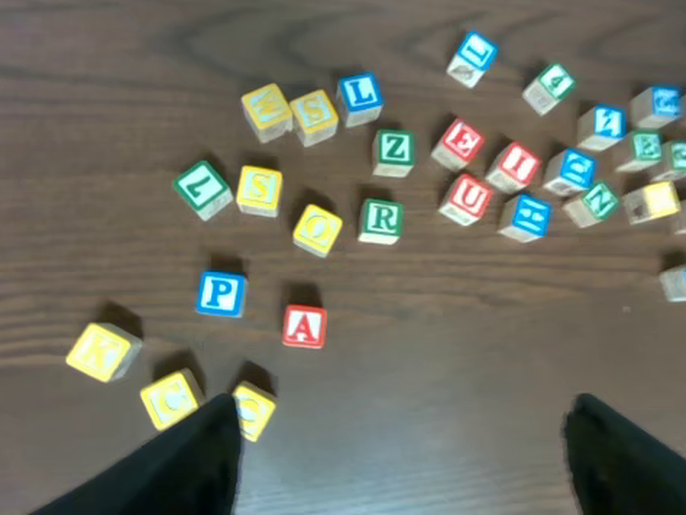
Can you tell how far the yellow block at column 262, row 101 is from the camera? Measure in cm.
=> It's about 36.8 centimetres away.
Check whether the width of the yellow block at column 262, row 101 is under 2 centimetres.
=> no
